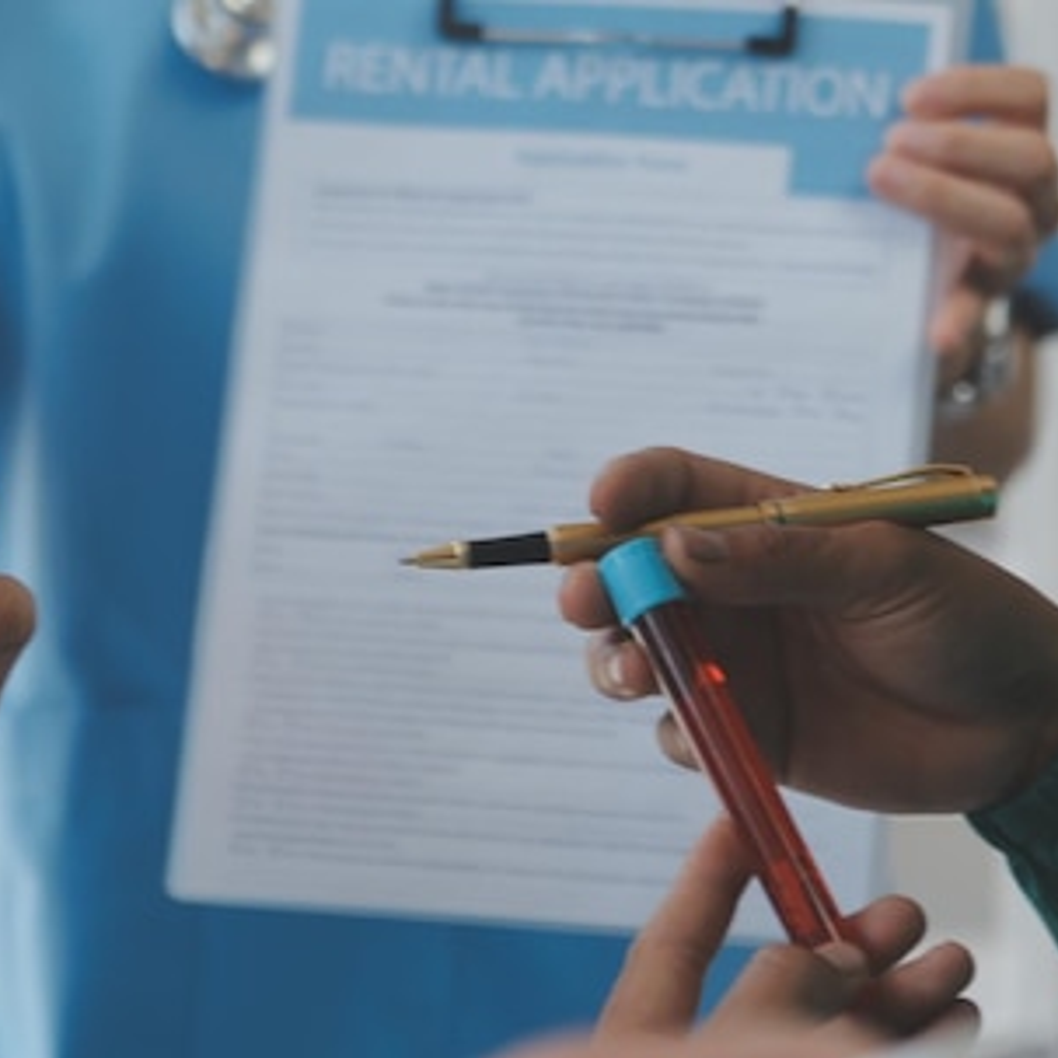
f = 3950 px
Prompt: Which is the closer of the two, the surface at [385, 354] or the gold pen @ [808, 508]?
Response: The gold pen @ [808, 508].

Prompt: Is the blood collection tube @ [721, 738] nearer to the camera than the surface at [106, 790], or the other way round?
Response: The blood collection tube @ [721, 738].

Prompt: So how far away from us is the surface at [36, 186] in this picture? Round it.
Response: Approx. 125 centimeters.

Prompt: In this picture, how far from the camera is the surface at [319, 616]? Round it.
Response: Approx. 119 centimeters.

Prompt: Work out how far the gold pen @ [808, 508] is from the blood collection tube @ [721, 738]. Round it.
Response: Approx. 7 centimeters.

